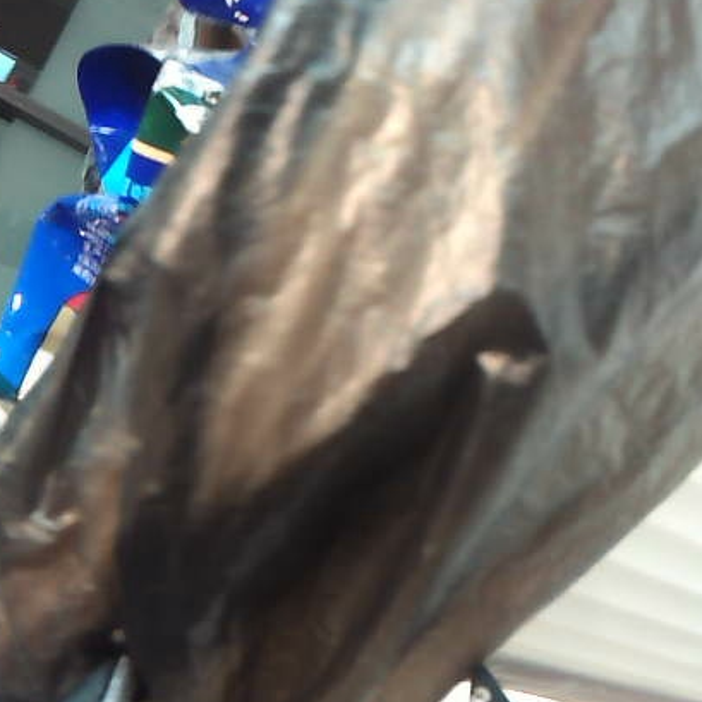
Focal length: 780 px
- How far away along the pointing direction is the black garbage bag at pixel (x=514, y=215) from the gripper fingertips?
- 7 mm
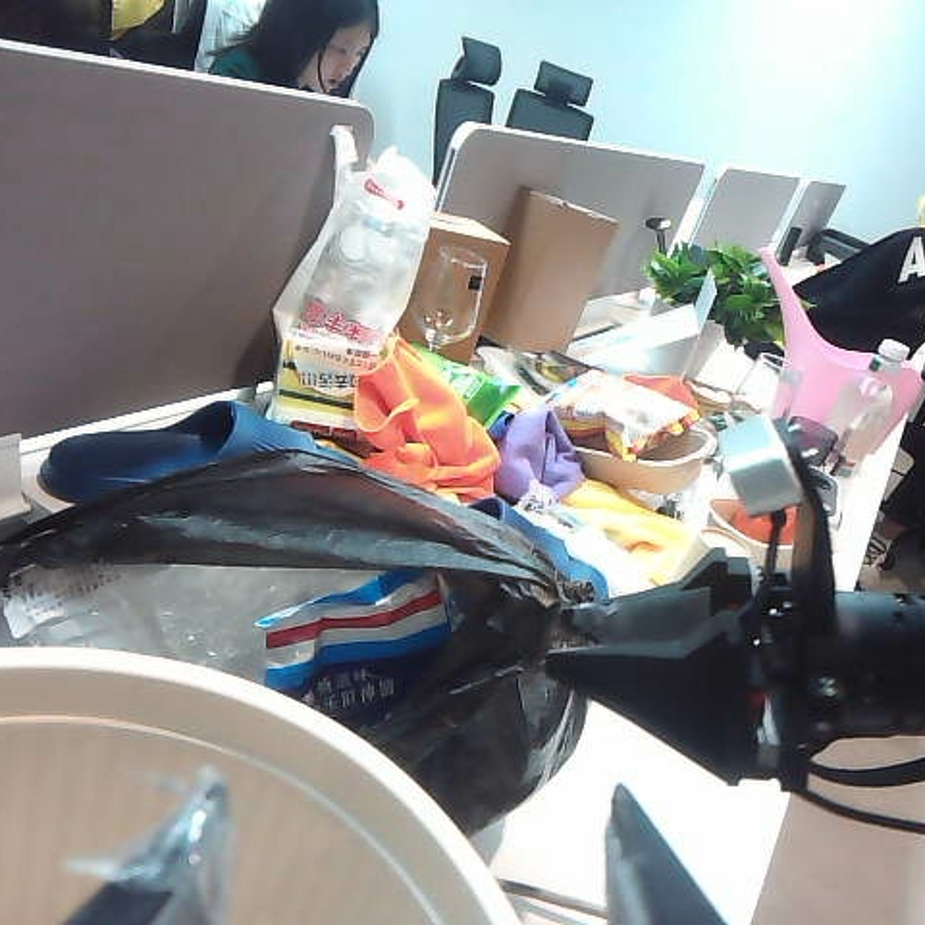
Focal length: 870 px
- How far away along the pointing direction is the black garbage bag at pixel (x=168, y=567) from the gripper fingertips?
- 269 mm
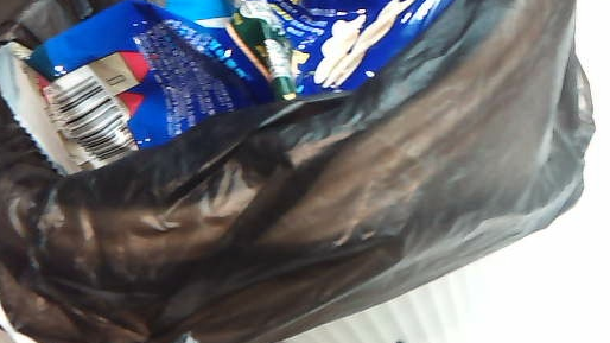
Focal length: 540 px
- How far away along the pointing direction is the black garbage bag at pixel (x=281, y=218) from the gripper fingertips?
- 39 mm
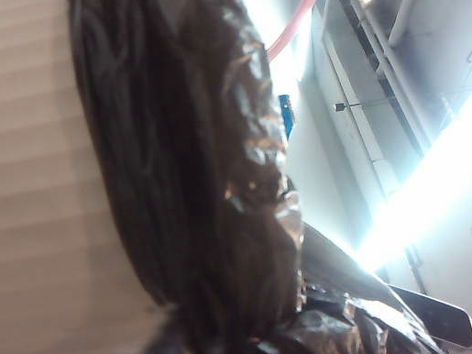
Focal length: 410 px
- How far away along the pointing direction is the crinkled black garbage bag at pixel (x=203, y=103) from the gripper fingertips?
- 39 mm
